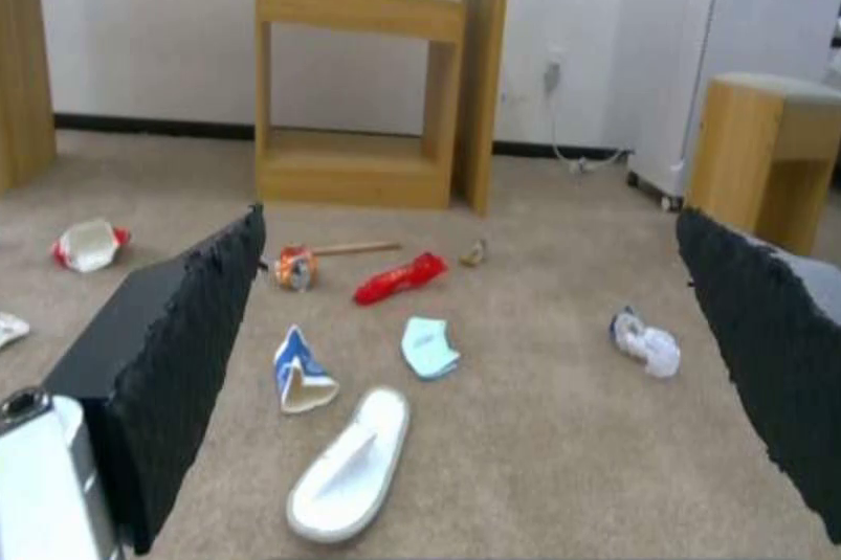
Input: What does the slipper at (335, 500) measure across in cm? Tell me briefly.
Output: Around 9.8 cm, I'd say.
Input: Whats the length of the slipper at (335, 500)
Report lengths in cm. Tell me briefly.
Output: Best guess, 22.9 cm.
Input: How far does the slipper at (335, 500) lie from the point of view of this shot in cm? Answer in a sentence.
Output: It's 62.0 cm away.
